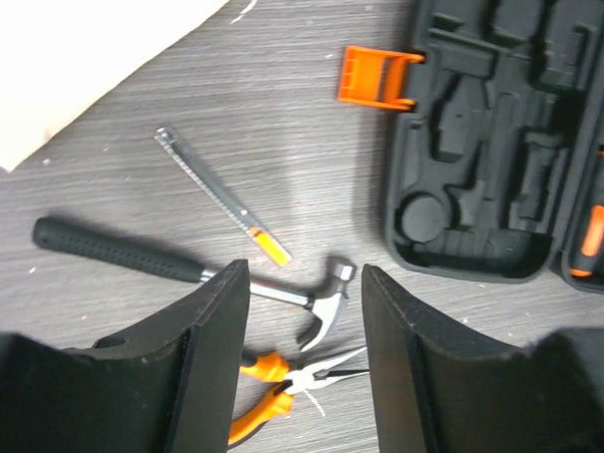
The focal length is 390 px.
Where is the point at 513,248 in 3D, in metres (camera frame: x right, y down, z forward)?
(0.173, 0.018, 0.316)

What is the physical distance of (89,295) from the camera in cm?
27.2

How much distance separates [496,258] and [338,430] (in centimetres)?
19.6

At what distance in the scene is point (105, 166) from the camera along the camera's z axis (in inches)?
10.10

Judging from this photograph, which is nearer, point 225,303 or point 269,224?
point 225,303

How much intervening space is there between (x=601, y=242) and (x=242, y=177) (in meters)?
0.289

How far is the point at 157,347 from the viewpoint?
0.230 ft

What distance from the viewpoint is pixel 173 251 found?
276 millimetres

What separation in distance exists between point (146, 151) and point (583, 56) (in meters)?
0.314

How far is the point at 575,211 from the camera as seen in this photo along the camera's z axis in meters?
0.296

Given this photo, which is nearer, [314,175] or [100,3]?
[100,3]

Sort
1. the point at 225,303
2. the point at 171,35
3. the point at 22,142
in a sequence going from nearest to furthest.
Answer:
1. the point at 225,303
2. the point at 22,142
3. the point at 171,35

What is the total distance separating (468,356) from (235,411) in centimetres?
29.0

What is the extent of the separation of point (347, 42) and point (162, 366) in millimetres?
260

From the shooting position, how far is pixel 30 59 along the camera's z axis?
210mm

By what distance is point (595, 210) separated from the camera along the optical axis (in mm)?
297

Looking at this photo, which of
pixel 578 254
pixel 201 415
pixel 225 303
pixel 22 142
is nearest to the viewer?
pixel 201 415

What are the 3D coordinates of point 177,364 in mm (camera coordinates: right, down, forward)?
(-22, 24, 70)

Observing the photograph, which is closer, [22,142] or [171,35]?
[22,142]

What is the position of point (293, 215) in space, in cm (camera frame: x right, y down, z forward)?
(-0.6, -0.8, 28.7)

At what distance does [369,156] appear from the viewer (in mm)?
288

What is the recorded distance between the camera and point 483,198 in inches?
11.64

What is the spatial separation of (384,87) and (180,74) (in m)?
0.136
